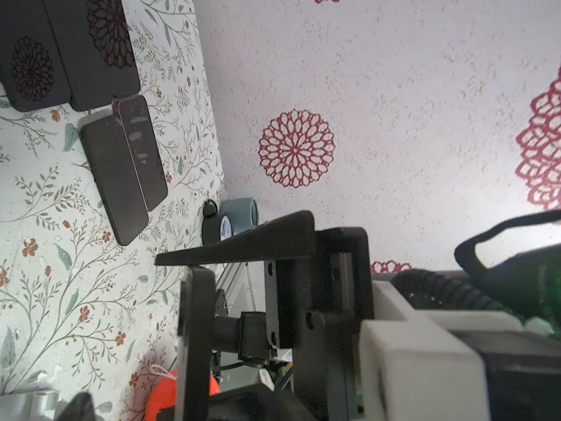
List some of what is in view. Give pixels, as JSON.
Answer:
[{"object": "phone", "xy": [194, 340]}]

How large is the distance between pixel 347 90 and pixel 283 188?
240 millimetres

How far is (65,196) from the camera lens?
0.930 feet

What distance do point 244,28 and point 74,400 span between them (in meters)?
0.766

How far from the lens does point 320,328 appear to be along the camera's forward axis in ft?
0.511

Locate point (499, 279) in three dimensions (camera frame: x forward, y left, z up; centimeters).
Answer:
(18.2, -9.7, -3.1)

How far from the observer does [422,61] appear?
0.716 meters

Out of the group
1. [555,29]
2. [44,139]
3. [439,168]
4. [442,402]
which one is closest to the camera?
[442,402]

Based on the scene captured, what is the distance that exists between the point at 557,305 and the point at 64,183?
35.4 cm

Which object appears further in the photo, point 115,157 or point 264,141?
point 264,141

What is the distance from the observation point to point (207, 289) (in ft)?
0.367

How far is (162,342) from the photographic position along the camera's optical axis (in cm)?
44.9

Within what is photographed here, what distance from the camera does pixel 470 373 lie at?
8.4cm

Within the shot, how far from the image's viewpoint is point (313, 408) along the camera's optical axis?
15.7 centimetres

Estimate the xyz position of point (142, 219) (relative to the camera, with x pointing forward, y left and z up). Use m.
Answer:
(0.408, 0.192, -0.011)

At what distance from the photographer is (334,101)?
2.467ft

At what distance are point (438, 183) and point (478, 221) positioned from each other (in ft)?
0.372

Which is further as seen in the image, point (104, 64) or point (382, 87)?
point (382, 87)
